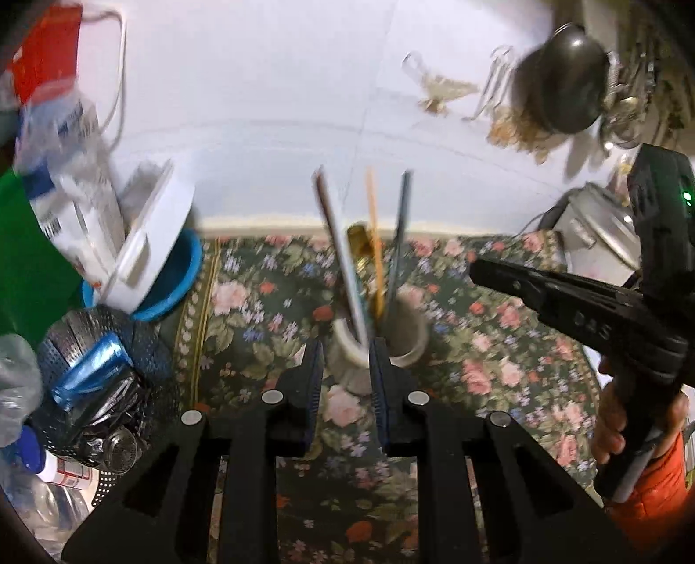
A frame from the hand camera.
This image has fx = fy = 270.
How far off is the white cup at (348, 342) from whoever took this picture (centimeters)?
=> 23.4 cm
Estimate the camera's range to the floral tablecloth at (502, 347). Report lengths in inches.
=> 14.8 in
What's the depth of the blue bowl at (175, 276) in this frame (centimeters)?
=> 32.7 cm
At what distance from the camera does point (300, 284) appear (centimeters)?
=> 38.6 cm
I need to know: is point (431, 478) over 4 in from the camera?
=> No
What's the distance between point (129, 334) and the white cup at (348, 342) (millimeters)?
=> 238 mm
